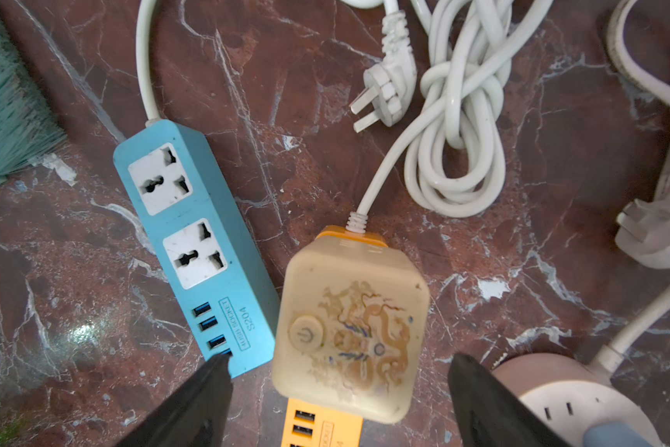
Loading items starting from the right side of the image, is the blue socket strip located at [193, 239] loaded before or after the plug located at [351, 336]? after
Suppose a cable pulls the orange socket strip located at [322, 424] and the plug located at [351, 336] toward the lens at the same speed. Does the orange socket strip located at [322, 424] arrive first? no
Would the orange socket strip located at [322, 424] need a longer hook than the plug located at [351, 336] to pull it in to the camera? yes
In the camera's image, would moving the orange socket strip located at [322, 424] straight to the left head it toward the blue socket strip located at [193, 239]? yes
